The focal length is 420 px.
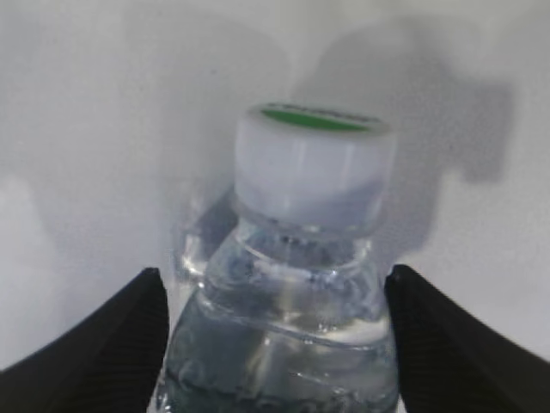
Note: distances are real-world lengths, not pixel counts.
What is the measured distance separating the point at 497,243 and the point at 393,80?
0.059 m

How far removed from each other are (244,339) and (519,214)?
87mm

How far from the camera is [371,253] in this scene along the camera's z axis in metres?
0.123

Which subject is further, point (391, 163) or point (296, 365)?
point (391, 163)

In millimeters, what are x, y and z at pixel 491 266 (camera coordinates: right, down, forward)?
(64, 23, 128)

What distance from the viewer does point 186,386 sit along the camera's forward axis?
0.090 meters

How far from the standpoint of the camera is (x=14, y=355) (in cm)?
14.2

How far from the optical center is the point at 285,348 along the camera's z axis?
3.47 inches

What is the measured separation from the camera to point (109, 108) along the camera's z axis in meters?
0.112

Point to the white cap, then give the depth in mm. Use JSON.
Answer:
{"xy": [309, 172], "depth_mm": 103}

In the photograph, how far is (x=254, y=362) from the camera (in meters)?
0.086

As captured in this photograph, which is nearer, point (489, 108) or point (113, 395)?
point (113, 395)

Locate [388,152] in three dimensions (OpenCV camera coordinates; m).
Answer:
(0.031, -0.010, 0.115)

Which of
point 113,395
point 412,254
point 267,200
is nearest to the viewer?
point 113,395

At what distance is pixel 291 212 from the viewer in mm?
103

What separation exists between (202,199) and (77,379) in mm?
61

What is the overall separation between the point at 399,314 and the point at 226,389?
0.149 ft

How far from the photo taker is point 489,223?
123mm
